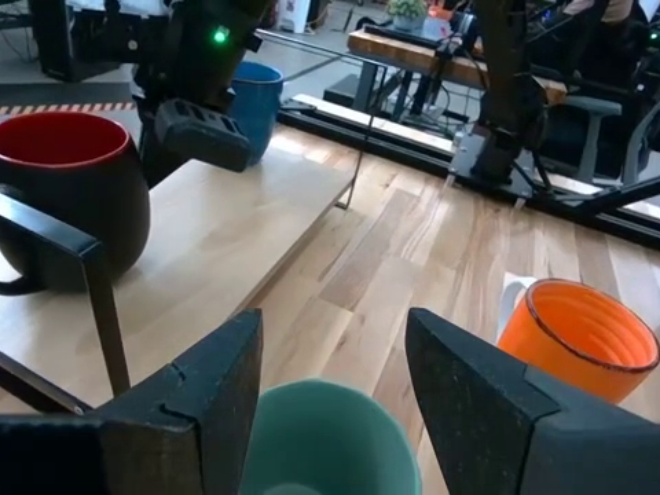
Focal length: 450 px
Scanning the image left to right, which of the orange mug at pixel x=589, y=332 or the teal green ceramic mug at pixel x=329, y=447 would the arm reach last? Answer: the orange mug
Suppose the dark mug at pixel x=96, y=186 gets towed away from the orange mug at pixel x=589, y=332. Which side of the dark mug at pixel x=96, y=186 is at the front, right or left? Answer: left
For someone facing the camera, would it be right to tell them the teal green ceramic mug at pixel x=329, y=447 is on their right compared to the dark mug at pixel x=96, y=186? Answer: no
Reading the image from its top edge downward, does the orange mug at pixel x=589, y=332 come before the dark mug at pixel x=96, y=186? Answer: no
